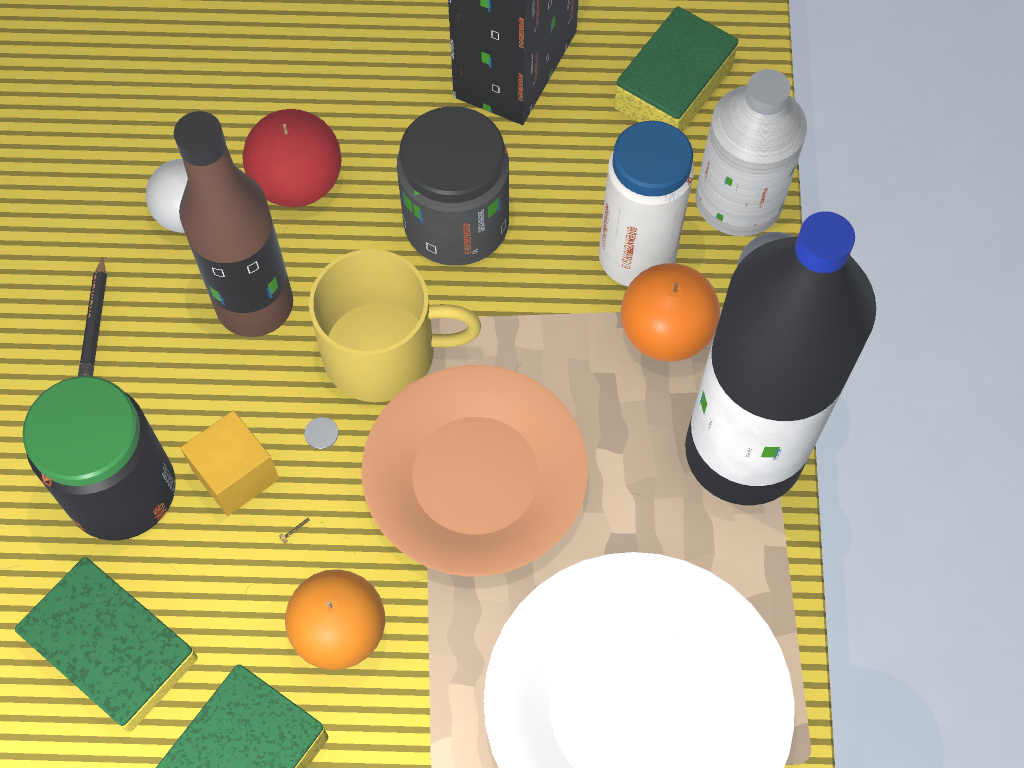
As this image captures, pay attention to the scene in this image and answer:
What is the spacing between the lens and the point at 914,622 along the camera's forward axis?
1723 millimetres

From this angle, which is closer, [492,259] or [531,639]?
[531,639]

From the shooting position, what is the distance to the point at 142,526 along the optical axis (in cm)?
105.5

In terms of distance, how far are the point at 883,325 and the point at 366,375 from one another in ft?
3.265

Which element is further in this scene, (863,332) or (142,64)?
(142,64)

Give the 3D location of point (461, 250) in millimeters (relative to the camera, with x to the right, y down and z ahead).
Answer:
(-38, -101, 1134)

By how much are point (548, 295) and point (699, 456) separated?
0.185 meters

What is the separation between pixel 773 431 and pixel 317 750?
1.210 ft

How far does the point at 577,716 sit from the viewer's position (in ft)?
3.322

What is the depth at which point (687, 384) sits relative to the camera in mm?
1120

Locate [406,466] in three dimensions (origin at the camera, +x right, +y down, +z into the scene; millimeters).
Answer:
(-77, 60, 1085)

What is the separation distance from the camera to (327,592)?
99.0cm

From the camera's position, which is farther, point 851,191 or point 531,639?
point 851,191

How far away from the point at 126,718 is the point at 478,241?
425mm

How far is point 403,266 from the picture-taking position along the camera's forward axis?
107.5 cm

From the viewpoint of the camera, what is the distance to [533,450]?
1.093 metres

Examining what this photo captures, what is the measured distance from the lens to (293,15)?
126.1 cm
